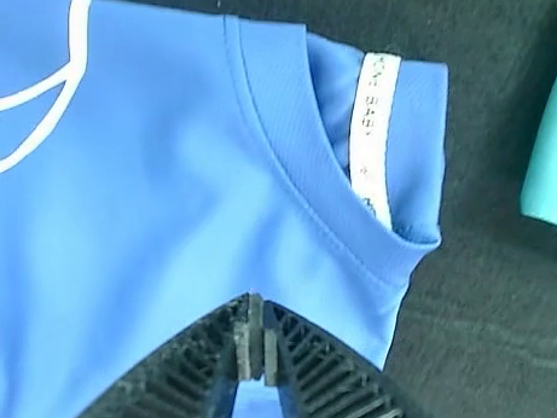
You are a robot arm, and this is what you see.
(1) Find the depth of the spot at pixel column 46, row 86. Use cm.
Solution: 17.9 cm
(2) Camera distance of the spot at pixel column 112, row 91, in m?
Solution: 0.179 m
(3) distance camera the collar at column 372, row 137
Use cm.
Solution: 18.0 cm
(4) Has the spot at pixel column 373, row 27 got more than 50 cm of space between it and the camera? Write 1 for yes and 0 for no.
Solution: 0
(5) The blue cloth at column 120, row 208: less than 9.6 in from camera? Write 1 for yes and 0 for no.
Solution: 1
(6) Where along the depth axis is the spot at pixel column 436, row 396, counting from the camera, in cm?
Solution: 22.2 cm
